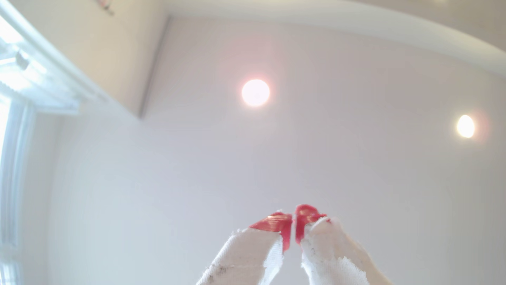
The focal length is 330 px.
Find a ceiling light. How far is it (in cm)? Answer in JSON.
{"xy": [255, 91], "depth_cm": 76.8}
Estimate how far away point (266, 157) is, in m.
0.743
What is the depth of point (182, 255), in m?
0.725
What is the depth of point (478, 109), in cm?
72.9
